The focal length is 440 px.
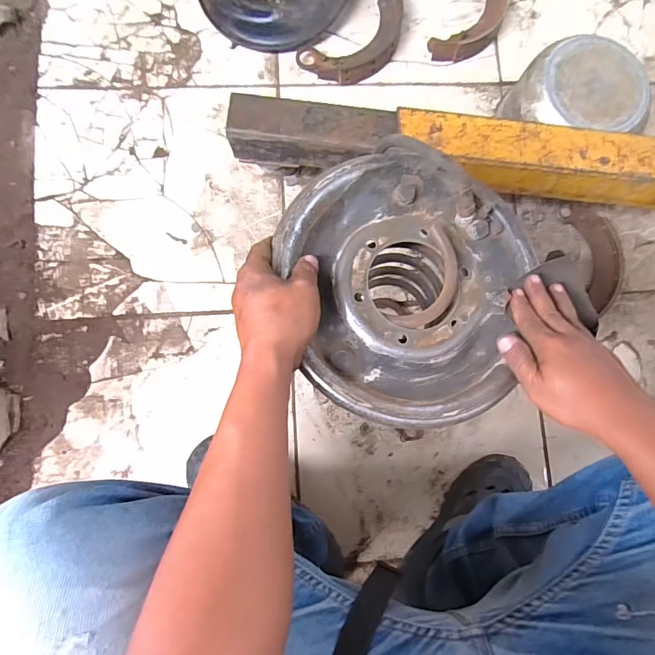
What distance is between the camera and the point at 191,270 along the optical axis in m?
0.740

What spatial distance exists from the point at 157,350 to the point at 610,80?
0.813m

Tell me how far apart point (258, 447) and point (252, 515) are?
4.5cm

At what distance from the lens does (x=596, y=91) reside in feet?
2.138

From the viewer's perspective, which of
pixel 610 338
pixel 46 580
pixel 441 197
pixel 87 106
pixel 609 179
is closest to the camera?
pixel 46 580

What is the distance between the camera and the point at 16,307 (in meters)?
0.728

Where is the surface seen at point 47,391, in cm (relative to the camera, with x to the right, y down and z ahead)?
(-42.9, 10.2, 70.4)

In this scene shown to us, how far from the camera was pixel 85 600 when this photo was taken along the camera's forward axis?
9.48 inches

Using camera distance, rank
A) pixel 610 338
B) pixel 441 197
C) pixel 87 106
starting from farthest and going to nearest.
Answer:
pixel 87 106 → pixel 610 338 → pixel 441 197

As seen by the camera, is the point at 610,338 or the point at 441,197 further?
the point at 610,338

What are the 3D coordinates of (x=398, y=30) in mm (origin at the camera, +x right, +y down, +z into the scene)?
(127, -512, 787)

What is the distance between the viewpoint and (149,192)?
76.0 centimetres

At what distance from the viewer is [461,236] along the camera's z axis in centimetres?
44.4

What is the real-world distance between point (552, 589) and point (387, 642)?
0.479 feet

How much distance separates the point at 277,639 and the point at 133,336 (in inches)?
22.48

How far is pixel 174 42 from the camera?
81.7cm

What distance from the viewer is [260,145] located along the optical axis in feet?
2.060

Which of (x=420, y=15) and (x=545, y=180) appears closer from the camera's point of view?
(x=545, y=180)

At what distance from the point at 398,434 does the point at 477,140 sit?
442 mm

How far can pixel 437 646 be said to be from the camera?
325mm

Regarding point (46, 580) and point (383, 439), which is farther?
point (383, 439)

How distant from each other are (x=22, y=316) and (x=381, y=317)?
24.18 inches

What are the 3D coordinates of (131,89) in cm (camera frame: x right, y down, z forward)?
(-32.7, -40.1, 80.1)
